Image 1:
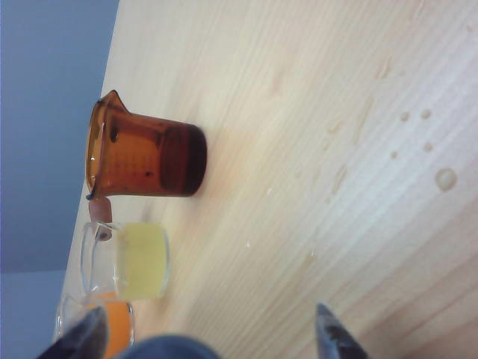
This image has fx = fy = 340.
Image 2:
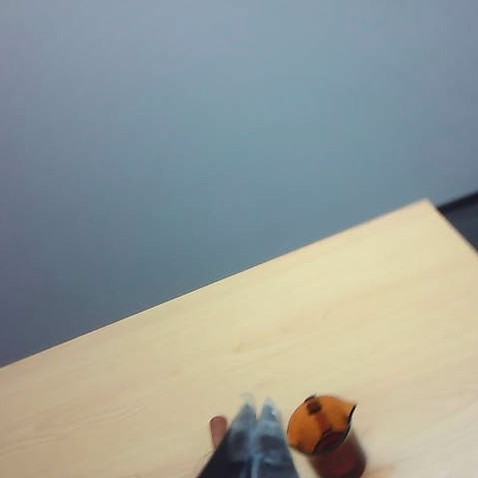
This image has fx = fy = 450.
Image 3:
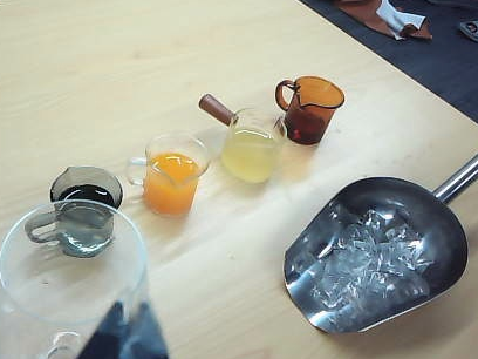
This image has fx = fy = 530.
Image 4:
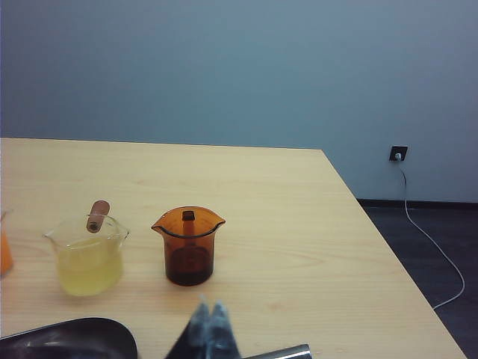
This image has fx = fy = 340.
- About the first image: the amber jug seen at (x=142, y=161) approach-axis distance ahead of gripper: 4 inches.
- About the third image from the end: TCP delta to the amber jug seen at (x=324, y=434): 1 inch right, 12 inches down, 8 inches forward.
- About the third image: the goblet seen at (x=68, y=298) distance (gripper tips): 14 inches.
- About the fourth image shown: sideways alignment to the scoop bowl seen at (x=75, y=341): 4 inches left.
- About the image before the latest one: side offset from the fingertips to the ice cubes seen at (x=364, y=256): 7 inches right.
